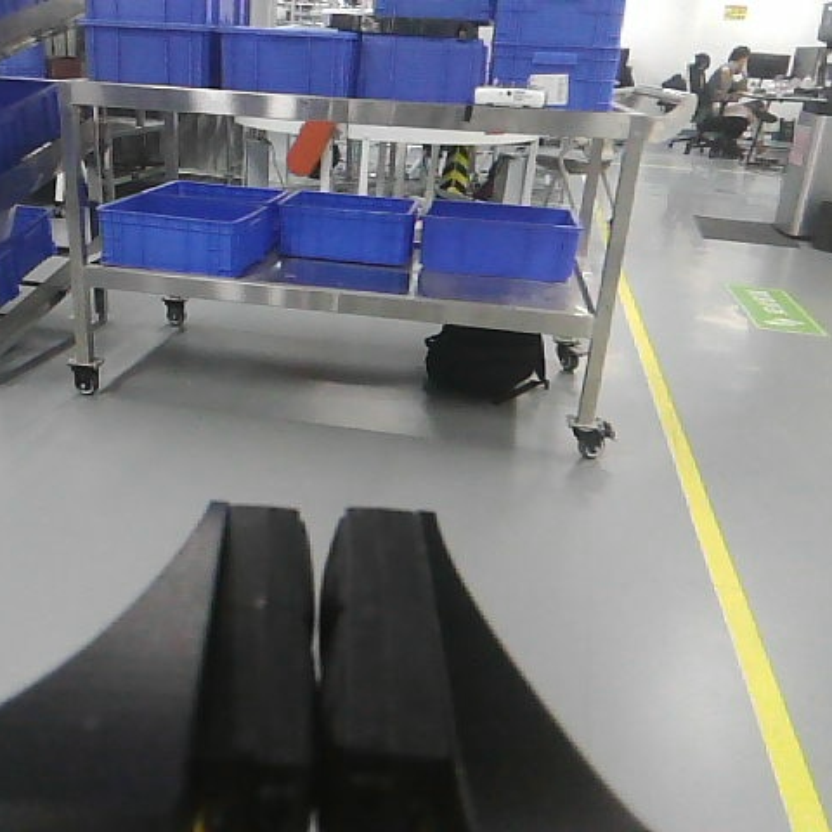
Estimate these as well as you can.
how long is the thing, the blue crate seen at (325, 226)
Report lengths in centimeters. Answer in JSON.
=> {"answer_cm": 38}
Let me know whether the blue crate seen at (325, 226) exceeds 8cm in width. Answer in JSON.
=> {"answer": true}
